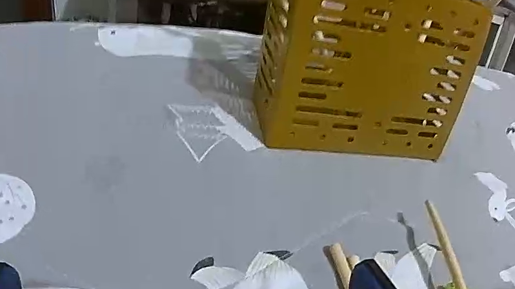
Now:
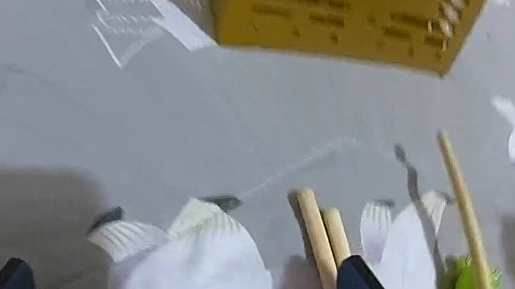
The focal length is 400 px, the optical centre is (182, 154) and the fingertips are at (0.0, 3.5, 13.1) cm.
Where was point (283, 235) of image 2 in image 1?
[321, 274]
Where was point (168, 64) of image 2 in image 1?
[233, 161]
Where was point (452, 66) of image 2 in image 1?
[442, 151]
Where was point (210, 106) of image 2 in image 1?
[266, 191]
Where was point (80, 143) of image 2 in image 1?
[178, 215]
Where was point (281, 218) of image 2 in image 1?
[319, 263]
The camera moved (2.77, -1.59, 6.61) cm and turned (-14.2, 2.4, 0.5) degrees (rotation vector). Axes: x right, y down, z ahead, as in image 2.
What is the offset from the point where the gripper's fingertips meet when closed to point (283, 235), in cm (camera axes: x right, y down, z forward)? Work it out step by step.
In image 1: (321, 274)
Lens distortion: too large to triangulate
Estimated depth ~ 13.4 cm
Right of the camera = (x - centre x) * depth / focal length = (283 - 182) * 13.4 / 400 = 3.4 cm
Down from the camera = (y - centre y) * depth / focal length = (235 - 154) * 13.4 / 400 = 2.7 cm
Offset = (right, down, depth) - fingertips = (3.4, 2.7, 13.4) - (0.0, 3.5, 13.1) = (3.4, -0.8, 0.3) cm
Would the fingertips close on that exact spot? maybe
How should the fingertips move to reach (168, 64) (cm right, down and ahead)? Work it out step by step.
In image 1: (233, 161)
Lens distortion: small
Without the rotation = (233, 161) rotated by (14.2, -2.4, -0.5) degrees = (217, 60)
Parallax in x = 217 - 168 = 49 px
Pixels from centre = 217 - 182 = 35 px
Depth = (focal length * move right - pixels from centre * move ahead) / parallax = (400 * 2.77 - 35 * 6.61) / 49 = (1108 - 231.35) / 49 = 876.65 / 49 = 17.9 cm
Right of the camera = (x - centre x) * depth / focal length = (168 - 182) * 17.9 / 400 = -0.6 cm
Down from the camera = (y - centre y) * depth / focal length = (64 - 154) * 17.9 / 400 = -4.0 cm
Offset = (right, down, depth) - fingertips = (-0.6, -4.0, 17.9) - (0.0, 3.5, 13.1) = (-0.6, -7.5, 4.8) cm
Would the fingertips close on that exact spot? no
